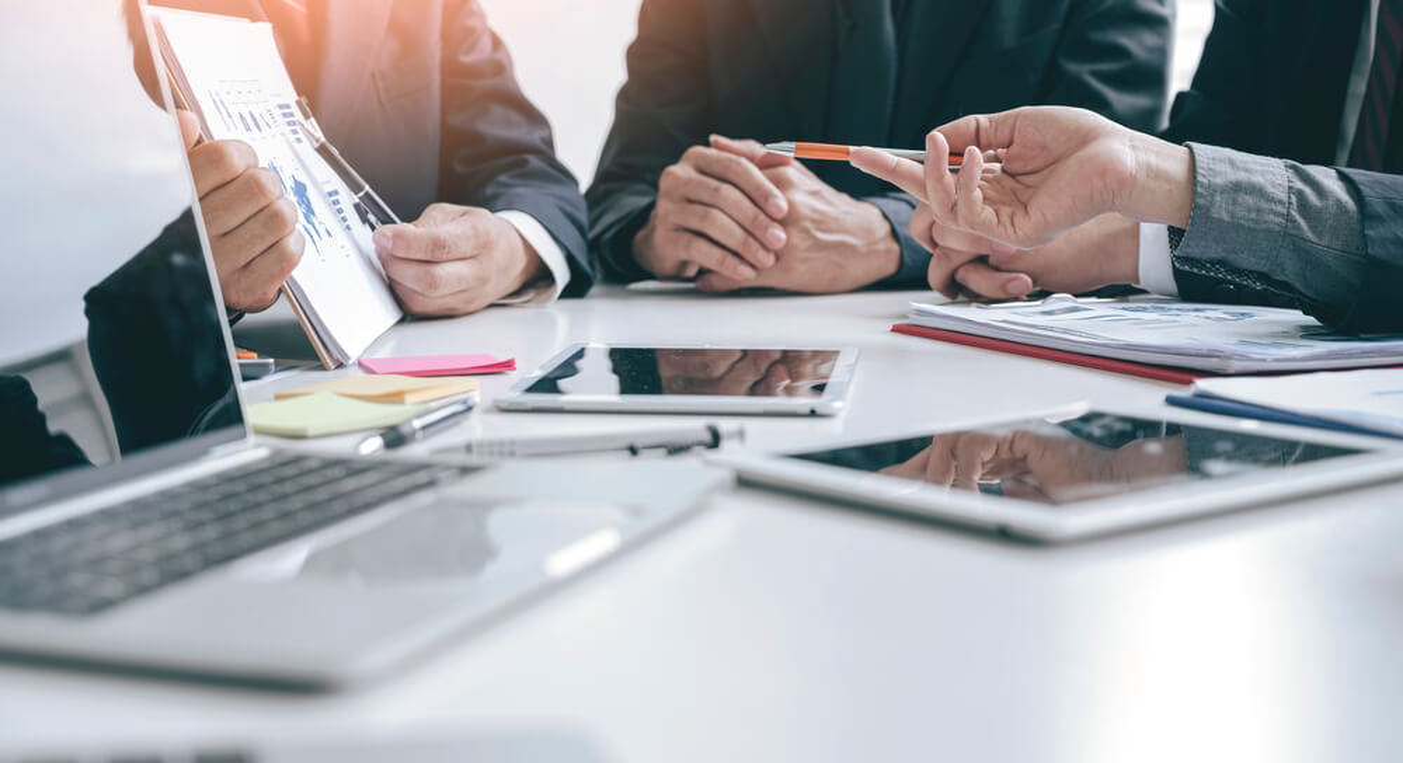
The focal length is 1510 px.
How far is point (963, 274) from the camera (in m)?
1.30
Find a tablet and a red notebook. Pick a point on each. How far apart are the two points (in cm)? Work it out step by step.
Tablet: pixel (688, 380), depth ≈ 89.4 cm
Red notebook: pixel (1054, 354), depth ≈ 98.5 cm
Offset across the image ≈ 23.8 cm
Depth offset = 98.5 - 89.4 = 9.1 cm
Total distance = sqrt(offset across the image^2 + depth offset^2) = sqrt(23.8^2 + 9.1^2) = 25.5 cm
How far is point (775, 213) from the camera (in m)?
1.41
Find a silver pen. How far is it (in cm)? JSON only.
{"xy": [608, 443], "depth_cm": 73.6}
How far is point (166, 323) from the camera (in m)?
0.72
